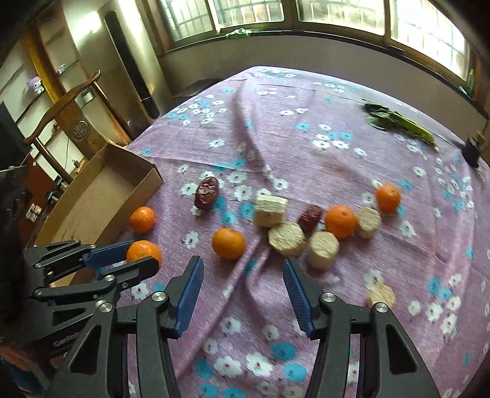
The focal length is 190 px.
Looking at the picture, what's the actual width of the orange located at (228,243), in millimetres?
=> around 33 mm
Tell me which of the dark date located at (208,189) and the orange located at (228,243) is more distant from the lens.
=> the dark date
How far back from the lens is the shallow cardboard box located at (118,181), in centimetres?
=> around 29.3 cm
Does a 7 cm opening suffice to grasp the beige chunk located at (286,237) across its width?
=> yes
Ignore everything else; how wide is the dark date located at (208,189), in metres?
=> around 0.026 m
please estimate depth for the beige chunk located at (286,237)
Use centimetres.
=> around 17.0 cm
